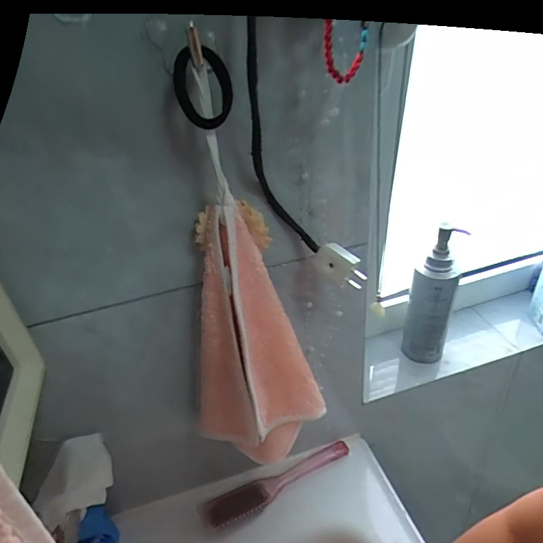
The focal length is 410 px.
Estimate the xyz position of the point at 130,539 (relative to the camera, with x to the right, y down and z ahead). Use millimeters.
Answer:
(-190, 363, 553)

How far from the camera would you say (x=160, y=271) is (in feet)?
1.363

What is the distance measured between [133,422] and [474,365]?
53.8cm

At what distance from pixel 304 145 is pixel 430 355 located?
453 millimetres

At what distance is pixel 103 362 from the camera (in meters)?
0.456

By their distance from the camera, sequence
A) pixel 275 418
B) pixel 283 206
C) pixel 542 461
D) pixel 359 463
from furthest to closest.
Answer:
pixel 542 461 > pixel 359 463 > pixel 275 418 > pixel 283 206

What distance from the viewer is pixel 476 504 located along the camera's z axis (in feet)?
3.185

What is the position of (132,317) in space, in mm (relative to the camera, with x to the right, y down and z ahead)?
(-148, 49, 437)

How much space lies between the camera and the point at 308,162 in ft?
1.305

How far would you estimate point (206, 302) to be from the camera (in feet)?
1.341

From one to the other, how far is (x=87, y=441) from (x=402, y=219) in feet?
2.374

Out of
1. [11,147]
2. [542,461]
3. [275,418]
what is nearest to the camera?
[11,147]

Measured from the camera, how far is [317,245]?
1.407 feet

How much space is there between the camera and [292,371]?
0.456m

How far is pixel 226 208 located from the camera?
35.6cm

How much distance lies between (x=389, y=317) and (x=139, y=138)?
534 millimetres

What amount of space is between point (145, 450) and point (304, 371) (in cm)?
28.2

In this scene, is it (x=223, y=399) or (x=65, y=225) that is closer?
(x=65, y=225)

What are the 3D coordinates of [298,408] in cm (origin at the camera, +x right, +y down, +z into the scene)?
(3.2, 16.3, 48.6)

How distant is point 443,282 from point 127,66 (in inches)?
19.02

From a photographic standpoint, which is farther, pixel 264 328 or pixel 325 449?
pixel 325 449

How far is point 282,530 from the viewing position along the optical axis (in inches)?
21.76

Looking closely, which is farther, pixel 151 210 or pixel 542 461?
pixel 542 461
